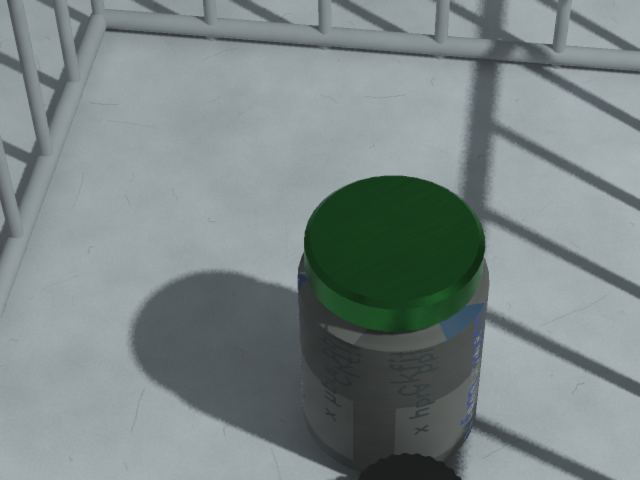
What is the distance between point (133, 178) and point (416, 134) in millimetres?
124

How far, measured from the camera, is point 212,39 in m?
0.706

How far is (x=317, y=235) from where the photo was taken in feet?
1.613

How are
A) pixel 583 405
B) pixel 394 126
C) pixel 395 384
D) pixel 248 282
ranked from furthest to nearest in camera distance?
pixel 394 126, pixel 248 282, pixel 583 405, pixel 395 384

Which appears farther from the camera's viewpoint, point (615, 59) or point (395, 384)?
point (615, 59)

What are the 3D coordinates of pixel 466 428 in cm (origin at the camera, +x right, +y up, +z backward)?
(5.2, -6.7, -54.1)

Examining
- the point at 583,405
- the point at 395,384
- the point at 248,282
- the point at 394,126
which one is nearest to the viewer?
the point at 395,384

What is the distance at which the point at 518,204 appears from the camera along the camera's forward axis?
24.95 inches

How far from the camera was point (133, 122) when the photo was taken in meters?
0.671

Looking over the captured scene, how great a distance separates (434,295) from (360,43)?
0.804 feet

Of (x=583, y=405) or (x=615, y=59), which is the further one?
(x=615, y=59)

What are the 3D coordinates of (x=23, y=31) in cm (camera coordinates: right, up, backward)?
(-11.6, 8.1, -59.2)

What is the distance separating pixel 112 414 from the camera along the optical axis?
565 mm

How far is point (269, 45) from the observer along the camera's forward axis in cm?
70.4

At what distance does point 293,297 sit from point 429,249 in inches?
4.92

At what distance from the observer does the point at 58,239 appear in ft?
2.048

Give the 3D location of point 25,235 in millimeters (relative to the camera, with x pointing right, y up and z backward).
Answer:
(-119, 2, -614)

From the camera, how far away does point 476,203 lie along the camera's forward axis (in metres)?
0.635

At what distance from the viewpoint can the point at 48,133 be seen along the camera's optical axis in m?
0.635

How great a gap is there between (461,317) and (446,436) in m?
0.059

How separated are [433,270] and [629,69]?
0.243 metres

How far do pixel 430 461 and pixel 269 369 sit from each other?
0.288 ft
